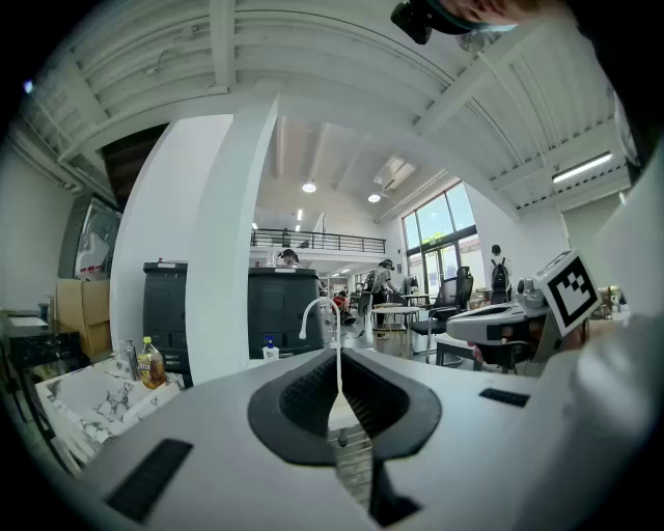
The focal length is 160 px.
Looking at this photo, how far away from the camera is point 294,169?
517.3 cm

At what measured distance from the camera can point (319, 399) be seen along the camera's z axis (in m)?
0.078

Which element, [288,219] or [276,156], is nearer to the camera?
[276,156]

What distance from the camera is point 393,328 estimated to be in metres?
1.719

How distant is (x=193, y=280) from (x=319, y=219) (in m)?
6.335

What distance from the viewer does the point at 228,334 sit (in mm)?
517

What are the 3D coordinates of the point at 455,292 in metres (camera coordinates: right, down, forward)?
(1.498, 0.294, 1.651)

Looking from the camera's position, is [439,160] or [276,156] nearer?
[439,160]

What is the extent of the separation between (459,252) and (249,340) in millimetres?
5593

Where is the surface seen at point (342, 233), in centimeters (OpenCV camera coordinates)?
(33.3, -151.7, 657.6)

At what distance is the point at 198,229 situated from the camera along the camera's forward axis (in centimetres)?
53.2

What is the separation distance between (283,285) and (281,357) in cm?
47.3

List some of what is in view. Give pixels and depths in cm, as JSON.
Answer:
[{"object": "faucet", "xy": [303, 333], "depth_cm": 64.5}]

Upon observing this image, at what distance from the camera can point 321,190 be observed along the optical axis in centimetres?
612.6

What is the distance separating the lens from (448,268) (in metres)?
4.520

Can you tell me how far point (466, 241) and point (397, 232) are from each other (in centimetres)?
293.6

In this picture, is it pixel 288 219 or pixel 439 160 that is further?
pixel 288 219

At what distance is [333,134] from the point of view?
379.7 centimetres
